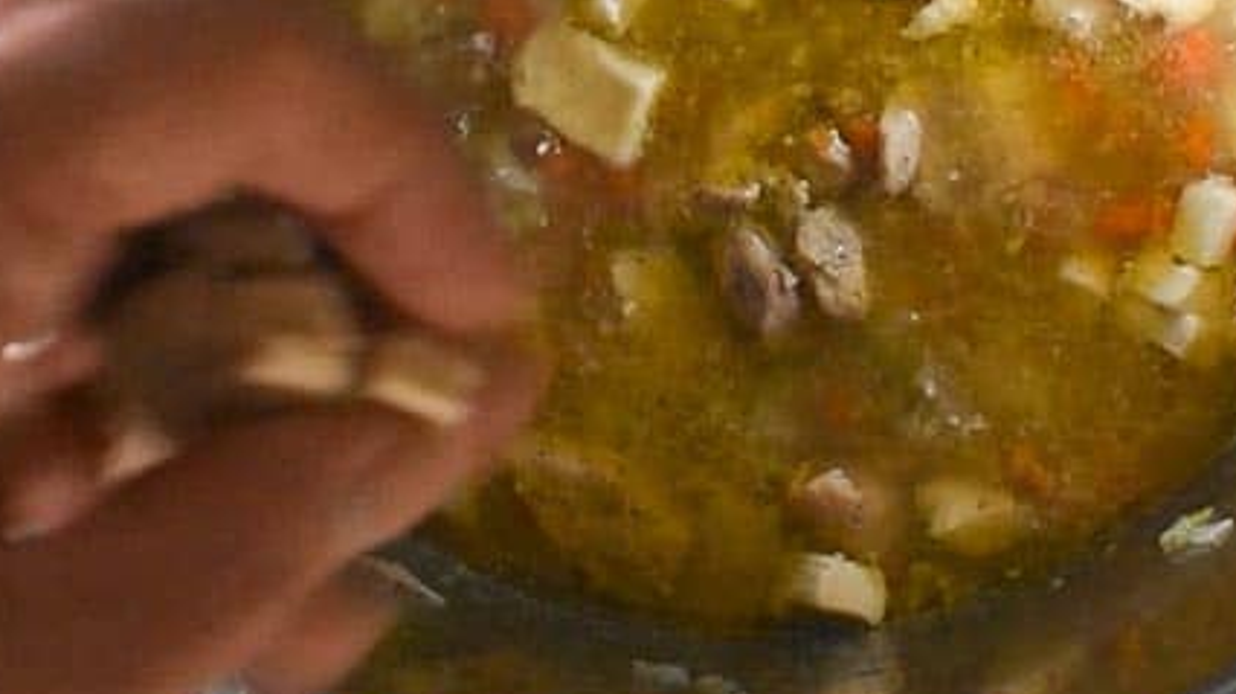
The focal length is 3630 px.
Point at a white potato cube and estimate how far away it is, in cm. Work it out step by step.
Pixel: (587, 91)
Opposite edges: (520, 47), (648, 129)
Span in pixels = √((648 − 520)² + (129 − 47)²) = 152 px
Actual span ≈ 2.4 cm
Depth = focal length × actual span / span in pixels = 3630 × 2.4 / 152 = 57.3 cm
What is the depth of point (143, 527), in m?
0.414
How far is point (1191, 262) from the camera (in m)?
0.569
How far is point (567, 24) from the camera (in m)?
0.578
